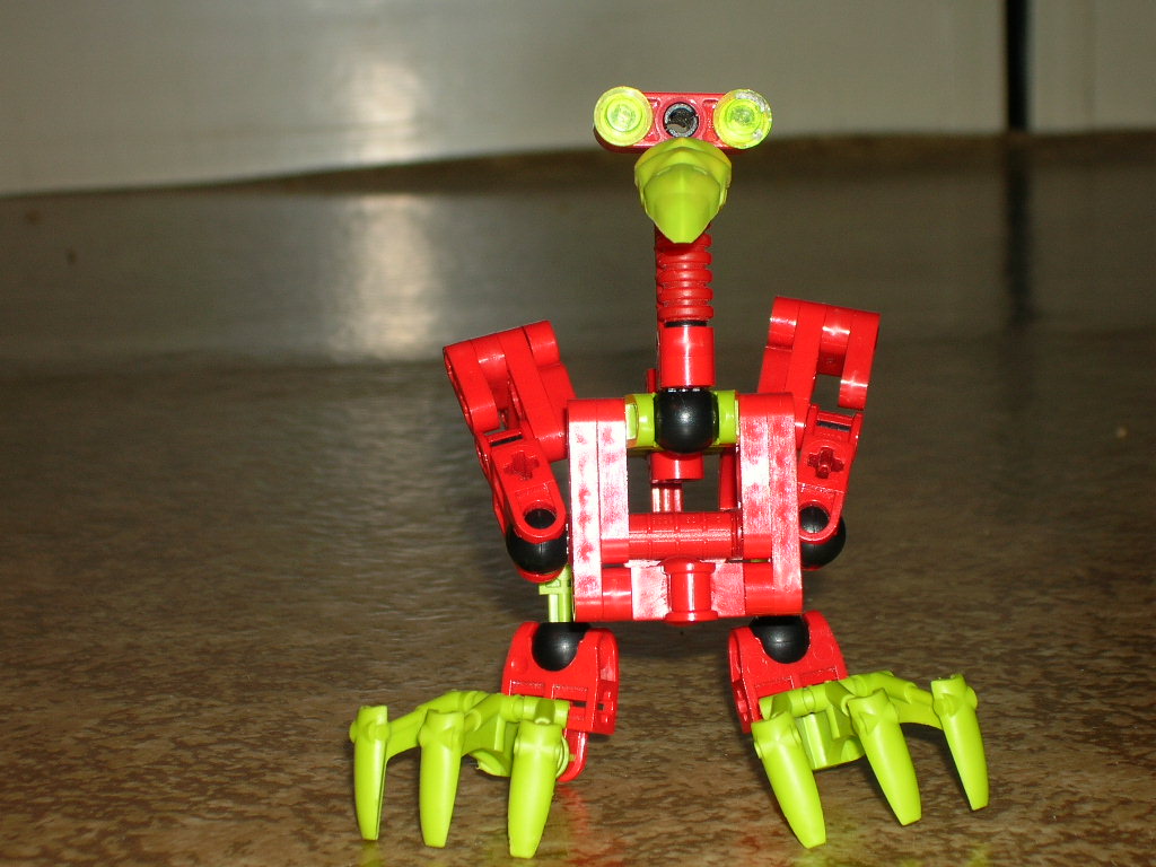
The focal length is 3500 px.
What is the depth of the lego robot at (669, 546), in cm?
49.7
